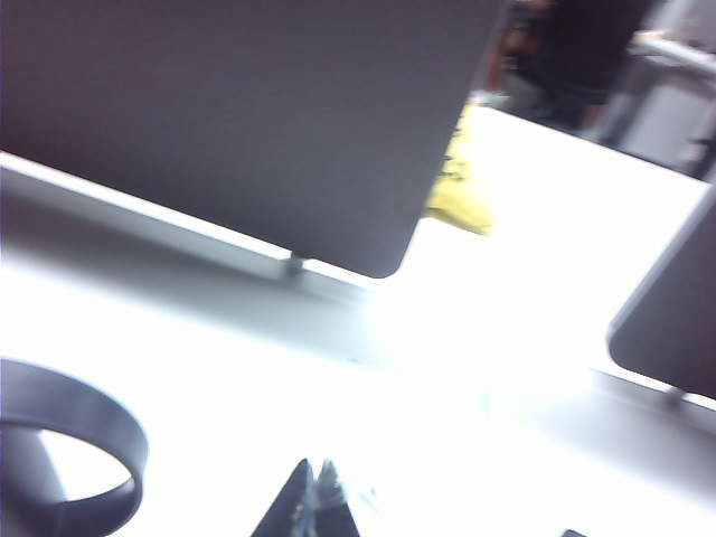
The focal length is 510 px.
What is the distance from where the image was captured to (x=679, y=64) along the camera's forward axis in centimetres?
274.9

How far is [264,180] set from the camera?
17.48 inches

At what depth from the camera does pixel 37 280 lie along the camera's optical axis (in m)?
0.421

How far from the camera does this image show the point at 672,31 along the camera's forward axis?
2821mm

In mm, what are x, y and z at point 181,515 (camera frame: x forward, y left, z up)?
(310, 111, -151)

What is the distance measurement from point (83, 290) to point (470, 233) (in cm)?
45.0

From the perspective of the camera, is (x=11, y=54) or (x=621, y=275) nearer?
(x=11, y=54)

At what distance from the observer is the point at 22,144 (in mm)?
483

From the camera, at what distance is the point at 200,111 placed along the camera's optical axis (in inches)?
16.36

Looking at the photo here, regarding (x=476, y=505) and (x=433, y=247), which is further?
(x=433, y=247)

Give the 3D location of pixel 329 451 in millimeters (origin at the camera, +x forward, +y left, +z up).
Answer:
(370, 25, -134)

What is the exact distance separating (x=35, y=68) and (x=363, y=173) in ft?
0.949

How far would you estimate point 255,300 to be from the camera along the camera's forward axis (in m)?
0.470

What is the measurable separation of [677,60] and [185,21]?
3.128 m

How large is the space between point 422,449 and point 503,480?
0.217 feet

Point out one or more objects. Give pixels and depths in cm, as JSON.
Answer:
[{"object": "table", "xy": [425, 404], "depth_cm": 42.7}]

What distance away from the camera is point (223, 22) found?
37.0 cm

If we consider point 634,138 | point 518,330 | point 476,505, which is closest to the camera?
point 476,505
